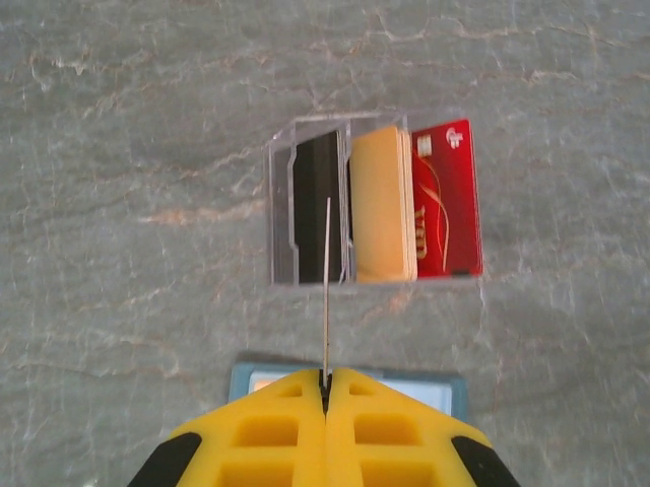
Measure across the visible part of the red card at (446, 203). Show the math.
Real span ≈ 8.8 cm
Edge pixels: (442, 125), (450, 275)
Apparent span = √((450 - 442)² + (275 - 125)²) = 150 px
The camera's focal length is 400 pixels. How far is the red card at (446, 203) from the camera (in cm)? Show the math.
Depth = focal length × real span / apparent span = 400 × 8.8 / 150 = 23.5 cm
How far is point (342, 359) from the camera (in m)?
0.27
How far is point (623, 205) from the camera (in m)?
0.31
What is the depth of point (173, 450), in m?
0.06
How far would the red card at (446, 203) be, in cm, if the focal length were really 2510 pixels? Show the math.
Depth = focal length × real span / apparent span = 2510 × 8.8 / 150 = 147.3 cm
